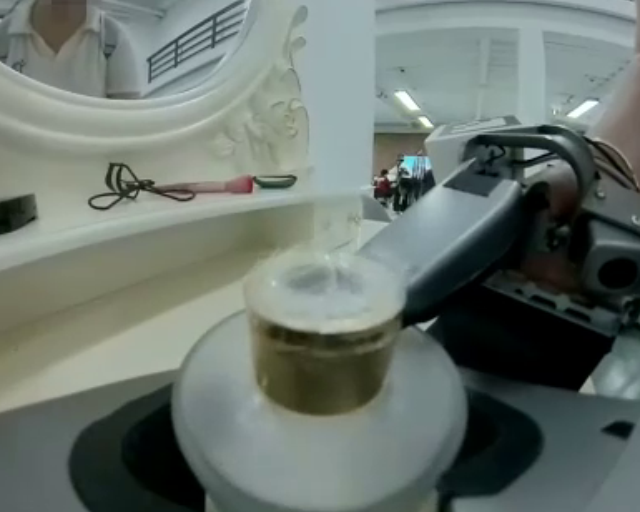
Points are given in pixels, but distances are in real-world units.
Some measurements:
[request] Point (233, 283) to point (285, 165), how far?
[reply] 232 millimeters.
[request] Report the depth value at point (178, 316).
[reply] 183 millimeters.
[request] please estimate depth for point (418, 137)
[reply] 3634 millimeters.
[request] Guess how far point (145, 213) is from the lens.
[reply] 138 millimeters.
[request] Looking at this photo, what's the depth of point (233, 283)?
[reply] 244 millimeters.
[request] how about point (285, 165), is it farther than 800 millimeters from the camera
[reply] Nope.
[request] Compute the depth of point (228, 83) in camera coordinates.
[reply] 263 millimeters.
